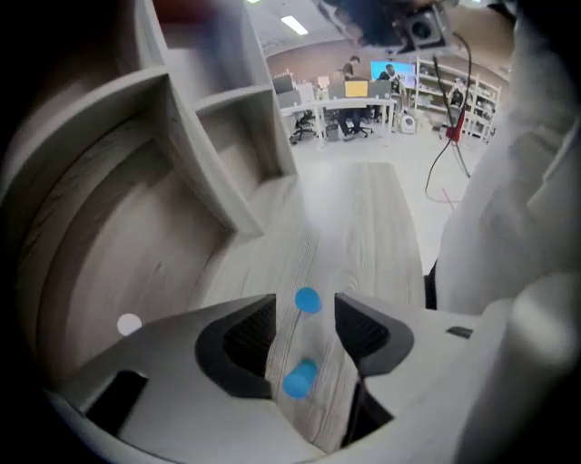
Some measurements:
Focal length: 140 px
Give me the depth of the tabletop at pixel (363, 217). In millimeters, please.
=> 290 millimeters
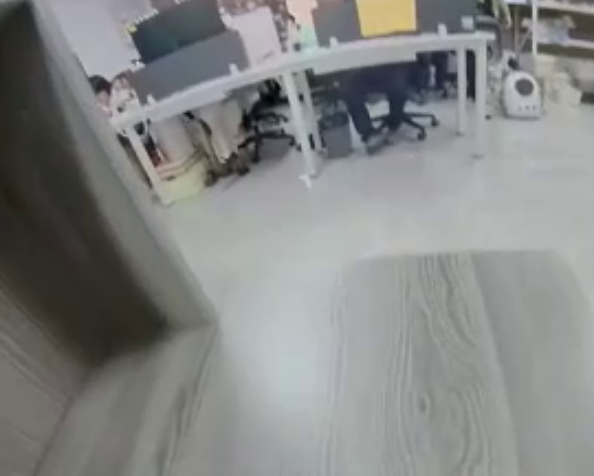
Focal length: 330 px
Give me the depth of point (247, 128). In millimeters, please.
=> 2918 millimeters
